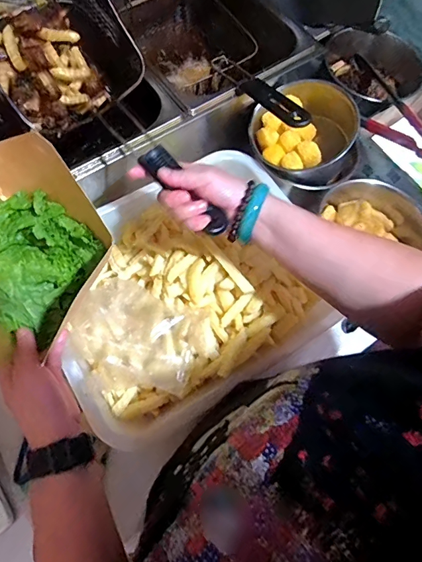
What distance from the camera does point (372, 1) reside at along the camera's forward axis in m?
0.724

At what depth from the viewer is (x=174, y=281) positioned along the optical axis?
0.543 meters

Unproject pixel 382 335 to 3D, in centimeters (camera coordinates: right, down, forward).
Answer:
(16.3, 4.9, 42.7)

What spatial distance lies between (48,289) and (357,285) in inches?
12.75

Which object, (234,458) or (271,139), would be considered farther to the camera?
(271,139)

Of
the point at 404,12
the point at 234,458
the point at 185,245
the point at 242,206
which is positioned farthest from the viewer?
the point at 404,12

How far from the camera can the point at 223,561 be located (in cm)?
23.3

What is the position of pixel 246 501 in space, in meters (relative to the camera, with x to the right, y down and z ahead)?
(0.018, 0.121, 0.252)

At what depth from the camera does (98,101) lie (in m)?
0.518

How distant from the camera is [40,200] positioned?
424 millimetres

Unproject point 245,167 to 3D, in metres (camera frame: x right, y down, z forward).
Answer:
(0.051, -0.175, 0.617)

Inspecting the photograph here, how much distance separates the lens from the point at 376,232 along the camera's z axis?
64.4cm

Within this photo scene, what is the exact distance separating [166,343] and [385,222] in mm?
387

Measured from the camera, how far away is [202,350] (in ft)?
1.727

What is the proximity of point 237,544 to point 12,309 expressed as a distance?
0.322 m

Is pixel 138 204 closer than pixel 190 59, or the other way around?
pixel 138 204

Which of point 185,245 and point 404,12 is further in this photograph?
point 404,12

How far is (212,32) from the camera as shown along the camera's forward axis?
748 mm

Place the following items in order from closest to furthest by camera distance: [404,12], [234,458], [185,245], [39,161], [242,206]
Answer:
[234,458] → [39,161] → [242,206] → [185,245] → [404,12]

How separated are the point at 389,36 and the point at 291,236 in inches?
22.38

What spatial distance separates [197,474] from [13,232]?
12.34 inches

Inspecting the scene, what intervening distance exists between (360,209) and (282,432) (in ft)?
1.459

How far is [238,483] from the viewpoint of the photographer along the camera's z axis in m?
0.264
